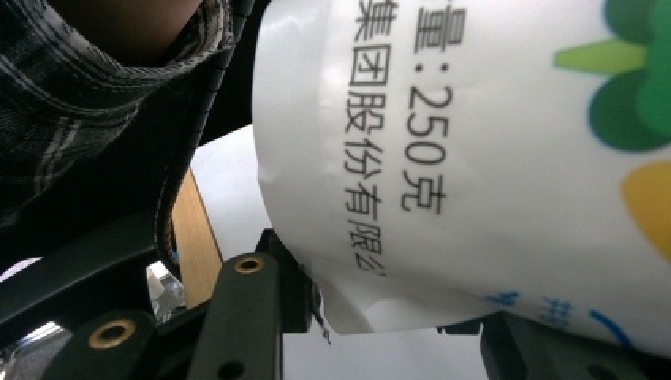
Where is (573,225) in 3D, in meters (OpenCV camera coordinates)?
(0.032, 0.005, 0.046)

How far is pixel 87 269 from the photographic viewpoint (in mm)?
342

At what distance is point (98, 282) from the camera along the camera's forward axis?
34.3cm

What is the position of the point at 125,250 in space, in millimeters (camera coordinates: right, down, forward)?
(-220, 65, 359)

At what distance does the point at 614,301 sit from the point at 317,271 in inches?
2.15

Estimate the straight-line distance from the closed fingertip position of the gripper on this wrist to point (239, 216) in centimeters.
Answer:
20.3

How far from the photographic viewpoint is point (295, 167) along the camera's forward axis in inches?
2.63

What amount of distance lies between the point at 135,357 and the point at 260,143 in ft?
0.141

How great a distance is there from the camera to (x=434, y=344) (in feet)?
0.559

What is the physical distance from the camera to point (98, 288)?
347 millimetres

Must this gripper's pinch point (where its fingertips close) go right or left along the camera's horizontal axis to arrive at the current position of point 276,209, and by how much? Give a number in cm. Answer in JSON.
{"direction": "left", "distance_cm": 2.2}

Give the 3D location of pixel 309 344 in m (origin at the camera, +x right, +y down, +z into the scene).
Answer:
(-0.014, 0.085, 0.189)

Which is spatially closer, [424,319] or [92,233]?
[424,319]

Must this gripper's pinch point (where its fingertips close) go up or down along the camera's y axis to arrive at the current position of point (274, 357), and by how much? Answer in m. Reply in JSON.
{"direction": "down", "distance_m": 0.019}

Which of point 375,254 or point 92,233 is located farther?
point 92,233

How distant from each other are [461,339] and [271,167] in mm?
146

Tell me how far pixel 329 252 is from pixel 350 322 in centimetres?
1.9

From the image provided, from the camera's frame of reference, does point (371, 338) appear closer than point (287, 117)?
No

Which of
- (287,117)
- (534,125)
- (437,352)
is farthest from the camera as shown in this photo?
(437,352)

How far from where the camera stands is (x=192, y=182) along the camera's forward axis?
1.190 ft

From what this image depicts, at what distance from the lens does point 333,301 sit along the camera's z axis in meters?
0.082

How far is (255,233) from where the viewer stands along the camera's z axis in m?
0.271

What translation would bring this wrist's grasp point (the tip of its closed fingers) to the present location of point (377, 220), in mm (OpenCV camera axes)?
(-1, -1, -52)

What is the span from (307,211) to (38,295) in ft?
1.262

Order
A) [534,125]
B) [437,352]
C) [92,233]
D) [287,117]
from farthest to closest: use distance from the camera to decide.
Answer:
[92,233] → [437,352] → [287,117] → [534,125]

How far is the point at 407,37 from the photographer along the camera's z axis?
1.99 inches

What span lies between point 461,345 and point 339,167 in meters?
0.146
